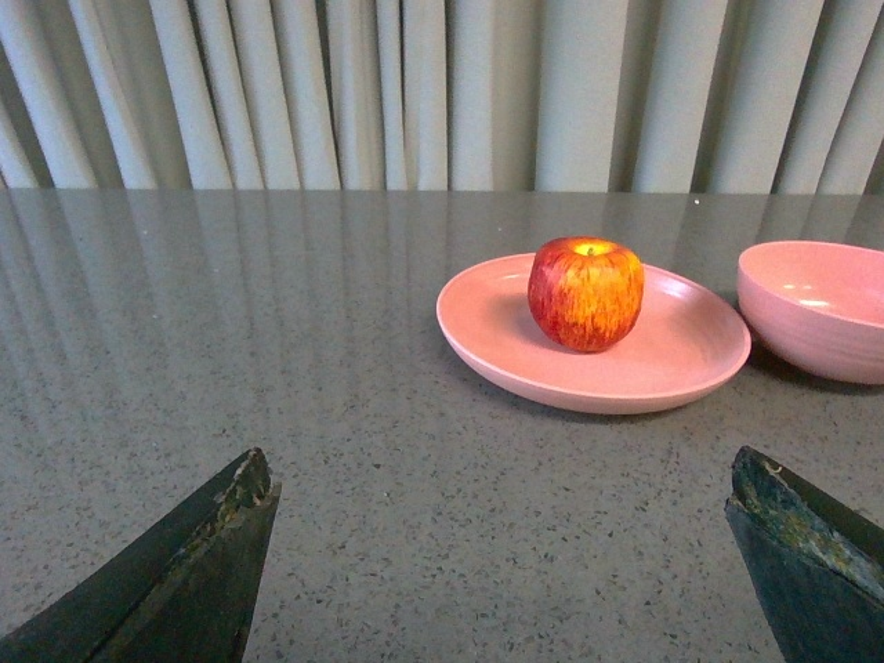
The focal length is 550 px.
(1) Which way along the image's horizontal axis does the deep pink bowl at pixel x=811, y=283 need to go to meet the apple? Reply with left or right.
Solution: left
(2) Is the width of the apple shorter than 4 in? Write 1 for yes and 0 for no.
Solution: 1
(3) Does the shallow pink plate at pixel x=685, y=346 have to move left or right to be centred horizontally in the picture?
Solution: left
